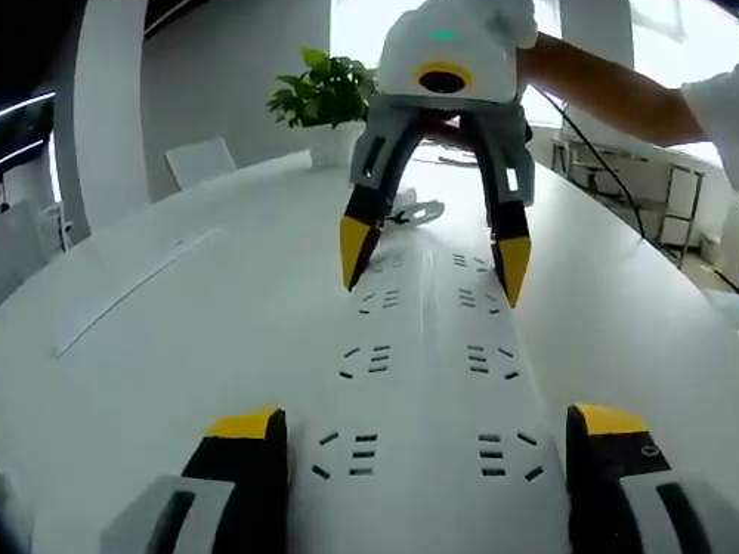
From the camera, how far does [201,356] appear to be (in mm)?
181

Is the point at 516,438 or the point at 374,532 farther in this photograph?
the point at 516,438

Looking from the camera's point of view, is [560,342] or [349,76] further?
[349,76]

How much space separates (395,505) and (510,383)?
0.067 meters

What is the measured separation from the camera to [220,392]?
15.3 cm

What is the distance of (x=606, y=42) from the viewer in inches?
49.16

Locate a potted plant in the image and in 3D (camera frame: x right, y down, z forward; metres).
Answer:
(324, 95), at (-0.137, -0.478, 0.726)

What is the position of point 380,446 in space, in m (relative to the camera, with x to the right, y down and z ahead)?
(0.002, 0.055, 0.090)

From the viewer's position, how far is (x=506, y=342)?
5.17 inches

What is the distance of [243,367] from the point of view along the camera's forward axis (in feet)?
0.562

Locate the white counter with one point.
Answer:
(154,340)

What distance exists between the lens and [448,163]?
0.789 m

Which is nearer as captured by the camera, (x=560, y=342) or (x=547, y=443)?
(x=547, y=443)

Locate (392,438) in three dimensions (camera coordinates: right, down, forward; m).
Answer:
(0.006, 0.053, 0.092)

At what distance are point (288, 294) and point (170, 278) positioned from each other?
0.164 metres

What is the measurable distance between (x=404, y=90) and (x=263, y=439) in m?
0.171

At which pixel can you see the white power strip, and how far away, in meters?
(429,398), 0.104 meters

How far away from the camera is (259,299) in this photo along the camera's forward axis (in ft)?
0.784

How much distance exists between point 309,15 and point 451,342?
2731 millimetres

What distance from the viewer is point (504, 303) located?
0.160 metres
